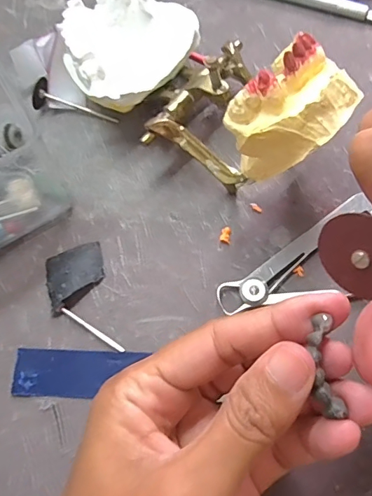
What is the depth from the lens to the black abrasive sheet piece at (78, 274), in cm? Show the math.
Edge pixels: (98, 242), (54, 316)
Real size parallel to the image plane: about 4.2 cm
Size in the image = sqrt((98 - 54)^2 + (316 - 242)^2) = 86 px
Focal length: about 450 px
Distance = focal length * real size / size in the image = 450 * 4.2 / 86 = 22.0 cm
